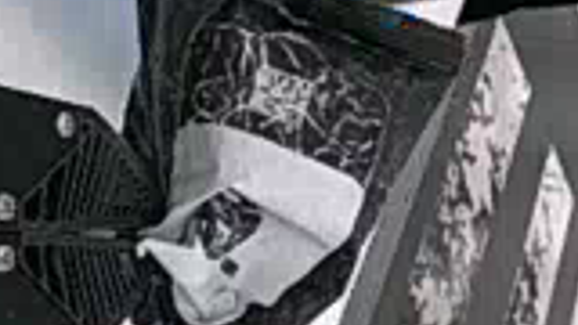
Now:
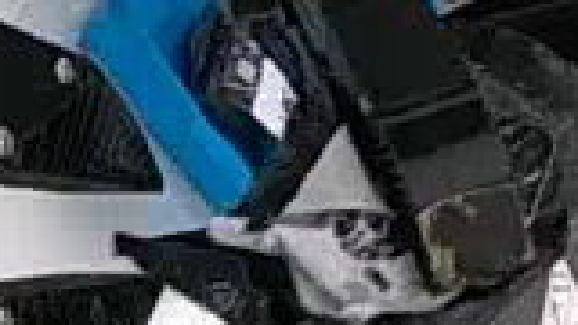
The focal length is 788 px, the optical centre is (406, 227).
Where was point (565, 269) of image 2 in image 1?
[557, 168]
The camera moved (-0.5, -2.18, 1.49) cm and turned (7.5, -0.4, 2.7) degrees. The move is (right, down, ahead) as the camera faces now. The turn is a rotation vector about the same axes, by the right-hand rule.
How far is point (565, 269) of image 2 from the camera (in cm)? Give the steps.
Match in image 1: (557, 168)
Lens distortion: small
Corrected for the turn = (557, 168) rotated by (-7.5, 0.4, -2.7) degrees = (562, 264)
Disparity in y = 264 - 269 = -5 px, too small to triangulate
Estimated depth ≈ 360.7 cm
